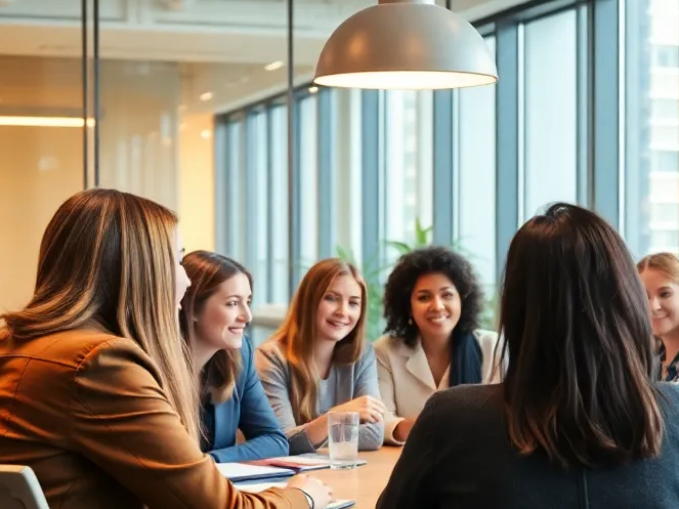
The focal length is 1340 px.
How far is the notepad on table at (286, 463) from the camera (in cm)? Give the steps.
Edges: (252, 462), (327, 457)
True size ≈ 16.7 cm
Size in the image = √((327 - 252)² + (462 - 457)²) = 75 px
Depth = focal length × true size / size in the image = 1340 × 16.7 / 75 = 298.4 cm
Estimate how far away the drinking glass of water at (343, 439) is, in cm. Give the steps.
Edges: (344, 411), (343, 468)
True size ≈ 12.5 cm
Size in the image = √((344 - 343)² + (468 - 411)²) = 57 px
Depth = focal length × true size / size in the image = 1340 × 12.5 / 57 = 293.9 cm
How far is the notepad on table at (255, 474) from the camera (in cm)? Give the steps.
Edges: (219, 471), (295, 472)
True size ≈ 15.6 cm
Size in the image = √((295 - 219)² + (472 - 471)²) = 76 px
Depth = focal length × true size / size in the image = 1340 × 15.6 / 76 = 275.1 cm
